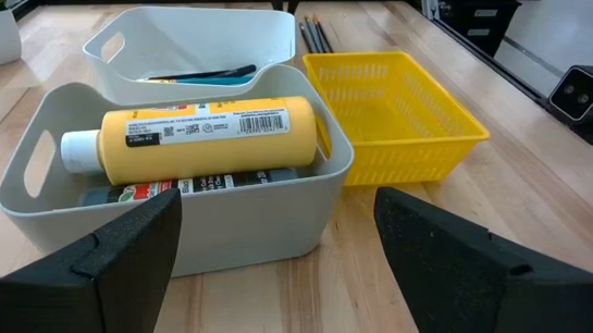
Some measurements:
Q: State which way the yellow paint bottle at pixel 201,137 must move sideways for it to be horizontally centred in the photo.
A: right
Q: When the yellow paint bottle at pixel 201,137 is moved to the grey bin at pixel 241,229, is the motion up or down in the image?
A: down
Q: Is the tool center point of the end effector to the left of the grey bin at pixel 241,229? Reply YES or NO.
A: NO
